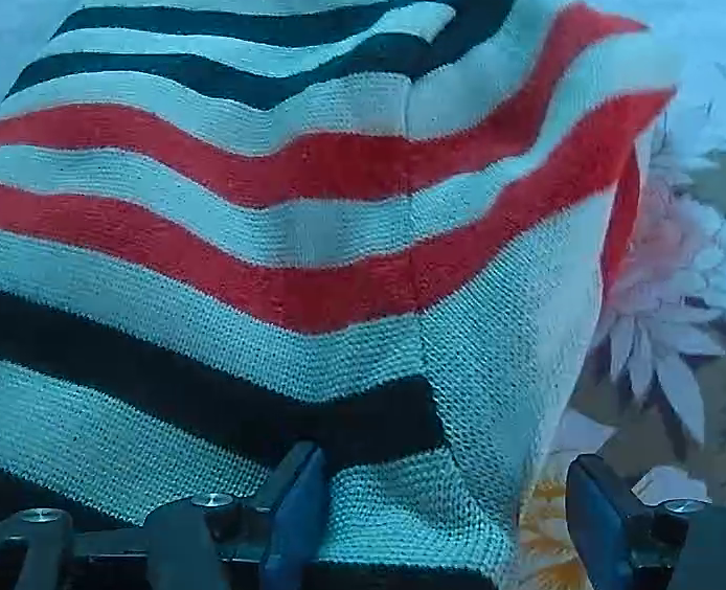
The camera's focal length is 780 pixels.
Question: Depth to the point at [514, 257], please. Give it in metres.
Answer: 0.16 metres

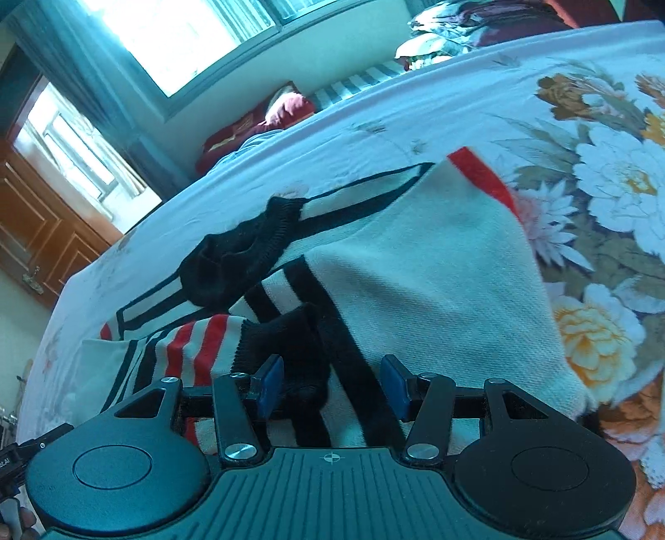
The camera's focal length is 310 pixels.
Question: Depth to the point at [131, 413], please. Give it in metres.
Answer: 0.07 metres

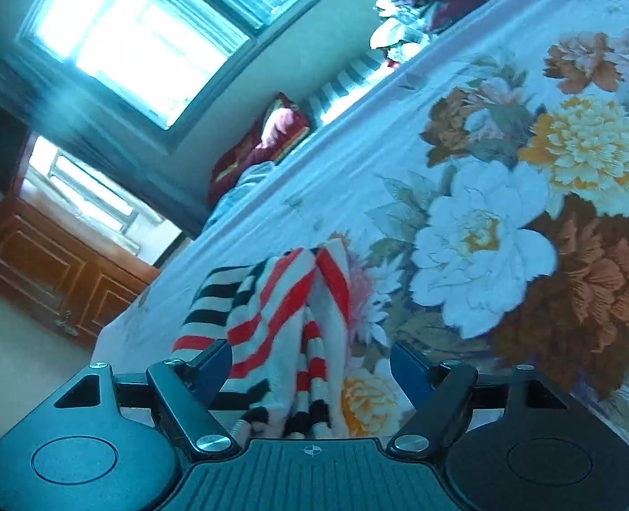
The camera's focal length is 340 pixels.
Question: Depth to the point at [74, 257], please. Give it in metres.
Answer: 2.22 metres

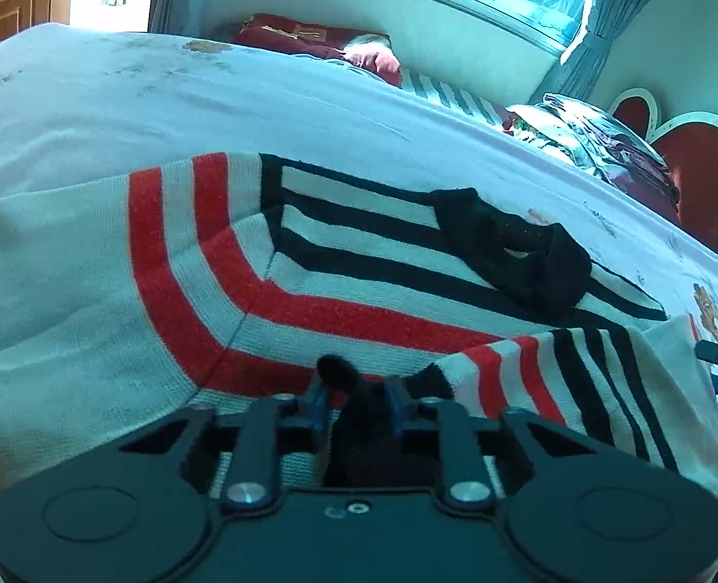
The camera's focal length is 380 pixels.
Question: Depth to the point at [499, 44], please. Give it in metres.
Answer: 1.48 metres

